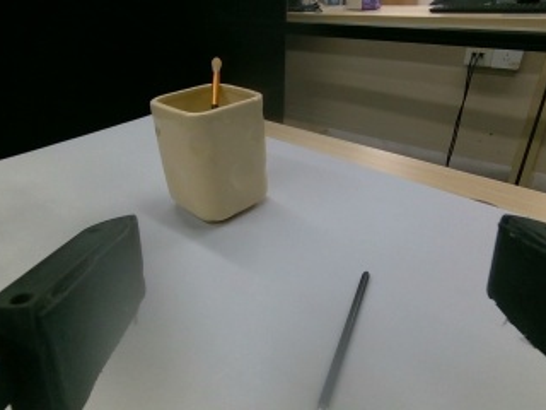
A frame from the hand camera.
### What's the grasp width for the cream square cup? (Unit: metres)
0.097

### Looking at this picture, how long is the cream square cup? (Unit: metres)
0.136

